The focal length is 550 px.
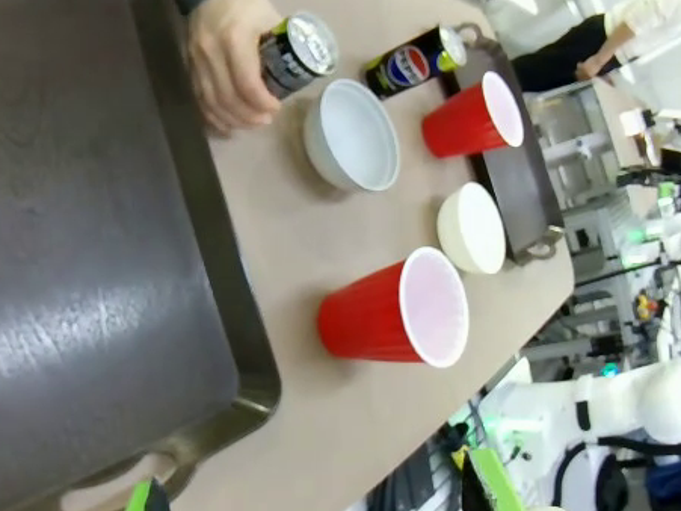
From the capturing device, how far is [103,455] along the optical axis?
0.32 m

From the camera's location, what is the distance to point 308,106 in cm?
55.9

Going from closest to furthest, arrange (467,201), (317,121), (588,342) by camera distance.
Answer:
1. (317,121)
2. (467,201)
3. (588,342)

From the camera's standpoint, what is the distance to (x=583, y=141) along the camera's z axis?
2463mm

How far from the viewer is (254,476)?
16.86 inches

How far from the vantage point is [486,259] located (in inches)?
28.84

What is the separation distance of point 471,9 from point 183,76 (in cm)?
83.3

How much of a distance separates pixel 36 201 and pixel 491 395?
94.2 cm

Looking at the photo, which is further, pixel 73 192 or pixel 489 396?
pixel 489 396

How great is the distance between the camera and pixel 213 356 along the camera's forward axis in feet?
1.34

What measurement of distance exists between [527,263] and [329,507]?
0.55 metres

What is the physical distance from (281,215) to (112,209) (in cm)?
18.7

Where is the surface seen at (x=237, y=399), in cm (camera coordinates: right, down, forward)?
(-7.9, 11.3, 41.3)

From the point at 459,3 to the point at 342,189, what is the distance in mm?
676

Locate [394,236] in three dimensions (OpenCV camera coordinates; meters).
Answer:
(0.065, -0.022, 0.645)

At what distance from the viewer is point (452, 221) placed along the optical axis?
2.312ft

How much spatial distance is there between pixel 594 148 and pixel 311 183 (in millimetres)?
2370

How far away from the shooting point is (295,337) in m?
0.49

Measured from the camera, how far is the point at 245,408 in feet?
1.33

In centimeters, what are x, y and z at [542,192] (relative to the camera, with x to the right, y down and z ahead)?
(38.3, -11.8, 98.5)

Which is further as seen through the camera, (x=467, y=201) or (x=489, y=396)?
(x=489, y=396)

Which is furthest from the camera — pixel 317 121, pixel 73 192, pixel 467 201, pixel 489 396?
pixel 489 396

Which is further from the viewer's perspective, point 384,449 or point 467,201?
point 467,201
